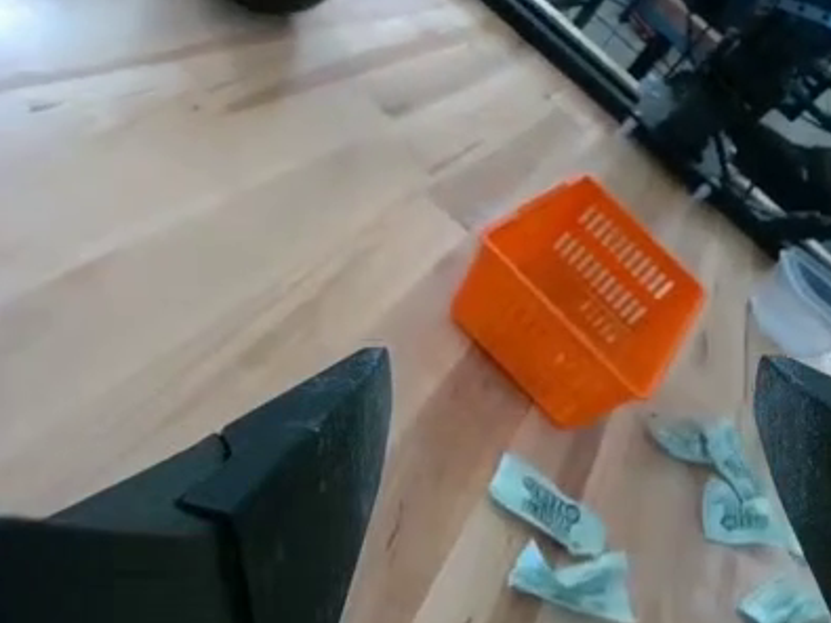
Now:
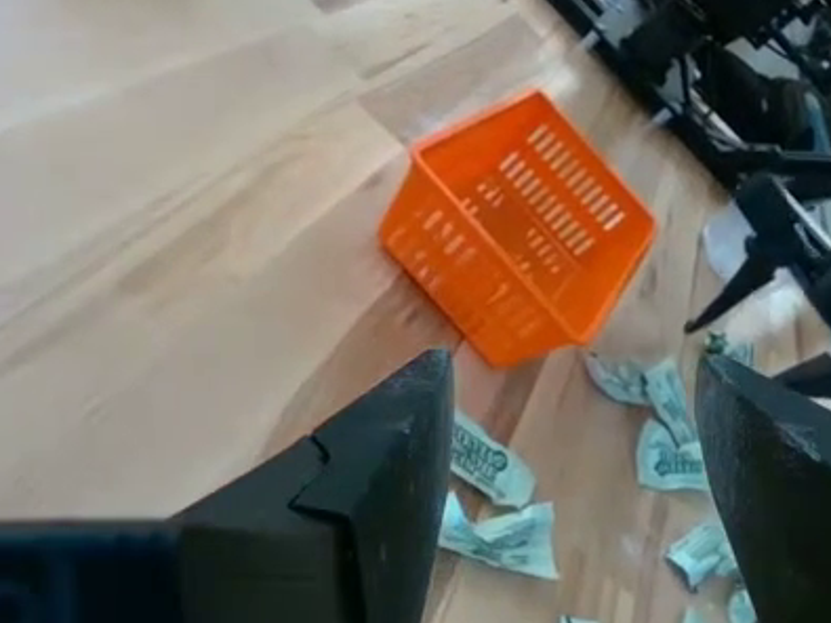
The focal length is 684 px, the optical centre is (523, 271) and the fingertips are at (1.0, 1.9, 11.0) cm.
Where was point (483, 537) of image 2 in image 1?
[563, 583]
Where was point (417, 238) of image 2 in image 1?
[486, 311]
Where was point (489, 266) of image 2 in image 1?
[551, 331]
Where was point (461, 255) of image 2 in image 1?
[526, 323]
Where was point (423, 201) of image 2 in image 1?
[491, 276]
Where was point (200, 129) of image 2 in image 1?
[298, 225]
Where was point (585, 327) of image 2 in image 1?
[645, 384]
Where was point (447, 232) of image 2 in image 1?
[512, 303]
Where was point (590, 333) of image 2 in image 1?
[650, 391]
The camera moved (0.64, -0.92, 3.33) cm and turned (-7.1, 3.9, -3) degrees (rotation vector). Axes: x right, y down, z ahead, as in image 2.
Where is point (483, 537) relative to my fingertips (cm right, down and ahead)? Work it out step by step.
Match in image 1: (563, 583)
Lens distortion: small
Corrected for the turn = (563, 583) rotated by (7.1, -3.9, 3) degrees = (502, 486)
Disparity in y = 486 - 537 = -51 px
Pixels from centre = 486 - 271 = 215 px
Depth = (focal length × move down - pixels from centre × move ahead) / disparity = (684 × (-0.92) - 215 × 3.33) / (-51) = (-629.28 - 715.95) / (-51) = -1345.23 / (-51) = 26.4 cm
Right of the camera = (x - centre x) × depth / focal length = (483 - 523) × 26.4 / 684 = -1.5 cm
Down from the camera = (y - centre y) × depth / focal length = (537 - 271) × 26.4 / 684 = 10.3 cm
From the fingertips = (right, down, depth) - fingertips = (-1.5, 10.3, 26.4) - (1.0, 1.9, 11.0) = (-2.5, 8.4, 15.4) cm
If I closed now, would that point be between the fingertips? no
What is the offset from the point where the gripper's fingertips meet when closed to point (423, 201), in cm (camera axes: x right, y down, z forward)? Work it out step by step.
Match in image 1: (491, 276)
Lens distortion: small
Corrected for the turn = (491, 276) rotated by (7.1, -3.9, 3) degrees = (446, 188)
Disparity in x = 446 - 423 = 23 px
Pixels from centre = 446 - 523 = -77 px
Depth = (focal length × move right - pixels from centre × move ahead) / disparity = (684 × 0.64 - (-77) × 3.33) / 23 = (437.76 - (-256.41)) / 23 = 694.17 / 23 = 30.2 cm
Right of the camera = (x - centre x) × depth / focal length = (423 - 523) × 30.2 / 684 = -4.4 cm
Down from the camera = (y - centre y) × depth / focal length = (201 - 271) × 30.2 / 684 = -3.1 cm
From the fingertips = (right, down, depth) - fingertips = (-4.4, -3.1, 30.2) - (1.0, 1.9, 11.0) = (-5.4, -5.0, 19.2) cm
If I closed now, would that point be between the fingertips? no
